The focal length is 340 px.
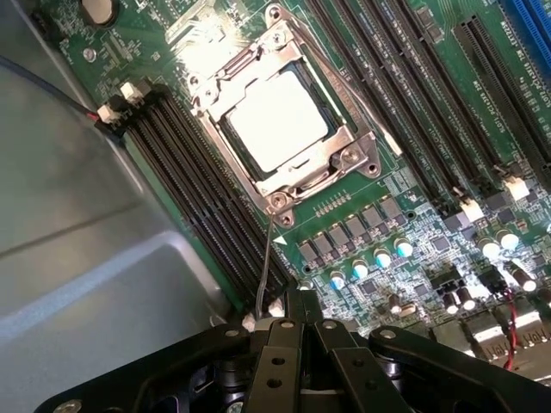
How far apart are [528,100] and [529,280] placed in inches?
3.43

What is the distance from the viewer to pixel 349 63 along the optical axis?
0.167 meters

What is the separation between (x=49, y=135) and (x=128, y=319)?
101mm

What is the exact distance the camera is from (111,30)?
0.640 ft

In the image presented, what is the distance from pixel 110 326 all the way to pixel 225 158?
0.346ft

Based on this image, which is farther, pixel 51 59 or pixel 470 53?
pixel 51 59

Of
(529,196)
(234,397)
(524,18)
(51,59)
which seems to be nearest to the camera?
(234,397)

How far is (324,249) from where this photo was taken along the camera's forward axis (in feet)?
0.623

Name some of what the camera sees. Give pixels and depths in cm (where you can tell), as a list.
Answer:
- capacitors (381, 259): 18.1 cm
- thin wire lever (264, 268)
- cpu (273, 118): 17.7 cm

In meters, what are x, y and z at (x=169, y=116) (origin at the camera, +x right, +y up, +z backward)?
(-0.062, 0.055, -0.197)

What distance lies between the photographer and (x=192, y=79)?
191mm

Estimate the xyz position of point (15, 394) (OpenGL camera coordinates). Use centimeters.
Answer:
(-8.2, -5.8, -10.6)

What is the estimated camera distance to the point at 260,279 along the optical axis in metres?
0.207

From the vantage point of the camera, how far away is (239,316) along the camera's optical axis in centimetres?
21.5

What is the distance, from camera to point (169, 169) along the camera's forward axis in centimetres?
20.8

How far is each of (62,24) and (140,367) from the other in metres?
0.213

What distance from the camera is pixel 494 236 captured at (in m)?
0.173
